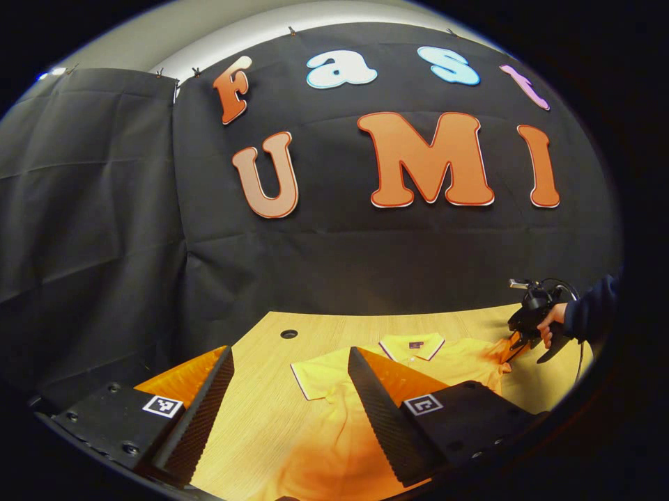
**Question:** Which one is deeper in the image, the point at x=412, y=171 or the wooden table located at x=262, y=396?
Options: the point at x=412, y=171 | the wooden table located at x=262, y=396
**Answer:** the point at x=412, y=171

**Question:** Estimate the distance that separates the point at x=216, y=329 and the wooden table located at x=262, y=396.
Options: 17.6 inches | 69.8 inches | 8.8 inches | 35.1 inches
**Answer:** 17.6 inches

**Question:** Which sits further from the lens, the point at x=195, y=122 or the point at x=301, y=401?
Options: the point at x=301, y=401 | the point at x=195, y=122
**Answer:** the point at x=195, y=122

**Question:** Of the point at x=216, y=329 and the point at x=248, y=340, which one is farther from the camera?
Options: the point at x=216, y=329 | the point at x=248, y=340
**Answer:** the point at x=216, y=329

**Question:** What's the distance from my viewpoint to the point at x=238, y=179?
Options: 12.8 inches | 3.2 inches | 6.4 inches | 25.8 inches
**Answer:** 25.8 inches

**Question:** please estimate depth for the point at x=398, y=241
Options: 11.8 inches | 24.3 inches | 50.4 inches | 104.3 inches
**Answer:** 24.3 inches

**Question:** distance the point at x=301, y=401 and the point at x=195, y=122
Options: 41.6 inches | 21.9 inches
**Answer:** 41.6 inches

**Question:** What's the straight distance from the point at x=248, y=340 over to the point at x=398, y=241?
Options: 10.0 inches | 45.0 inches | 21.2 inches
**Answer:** 21.2 inches

